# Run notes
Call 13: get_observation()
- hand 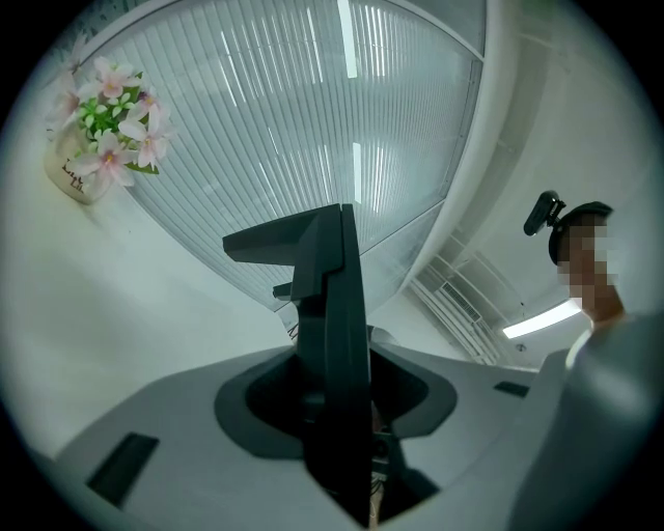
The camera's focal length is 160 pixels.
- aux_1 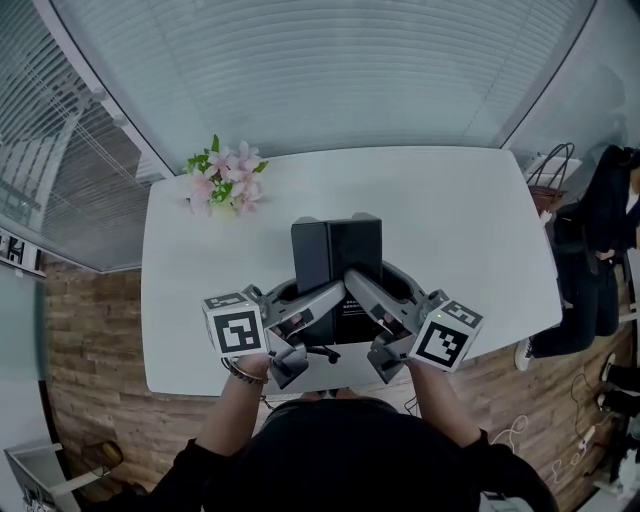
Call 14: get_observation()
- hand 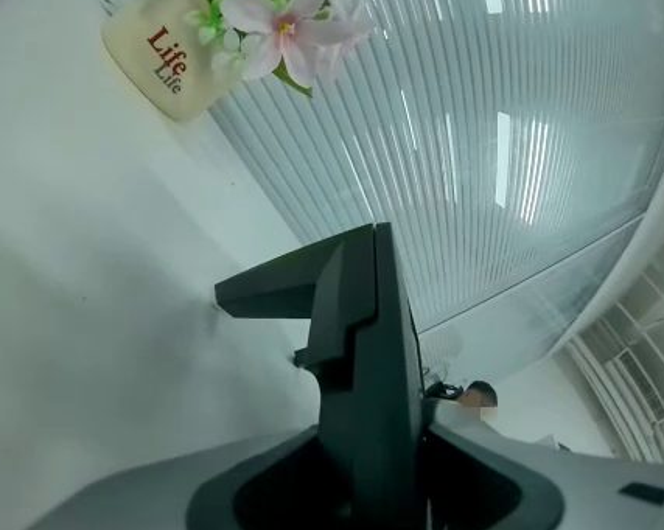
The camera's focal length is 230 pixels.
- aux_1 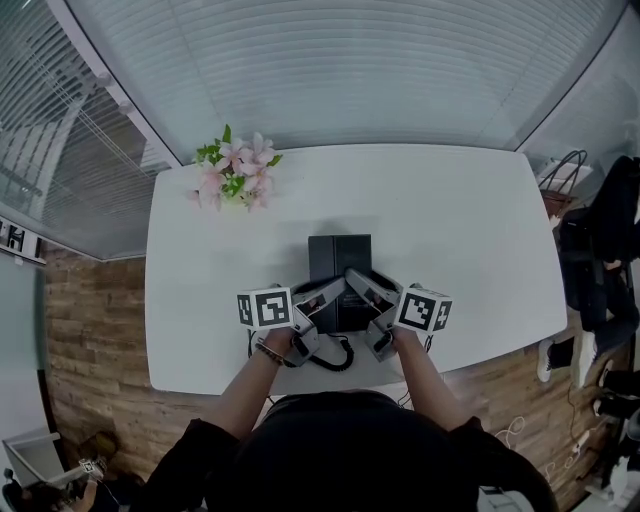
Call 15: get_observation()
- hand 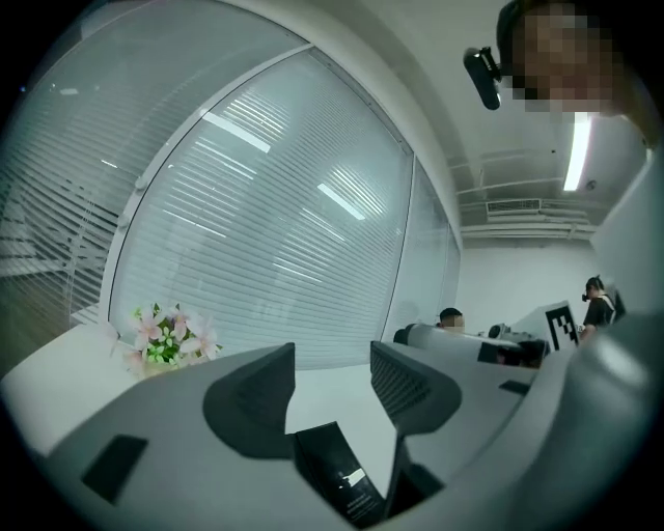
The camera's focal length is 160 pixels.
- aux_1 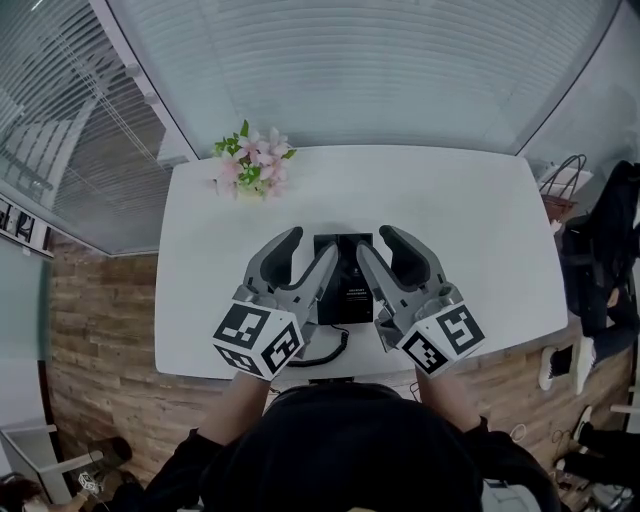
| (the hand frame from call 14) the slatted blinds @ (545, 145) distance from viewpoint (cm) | 39.7 |
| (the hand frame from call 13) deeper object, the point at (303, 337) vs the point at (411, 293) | point at (411, 293) |
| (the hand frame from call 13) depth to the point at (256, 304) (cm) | 64.8 |
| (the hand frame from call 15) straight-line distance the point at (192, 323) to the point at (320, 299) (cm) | 41.4 |
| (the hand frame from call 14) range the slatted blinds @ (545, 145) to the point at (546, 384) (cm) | 263.7 |
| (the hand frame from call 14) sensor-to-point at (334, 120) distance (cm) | 35.3 |
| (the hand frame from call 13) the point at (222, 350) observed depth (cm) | 26.5 |
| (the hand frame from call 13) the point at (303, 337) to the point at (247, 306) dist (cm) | 54.5 |
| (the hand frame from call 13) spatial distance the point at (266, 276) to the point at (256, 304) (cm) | 14.7 |
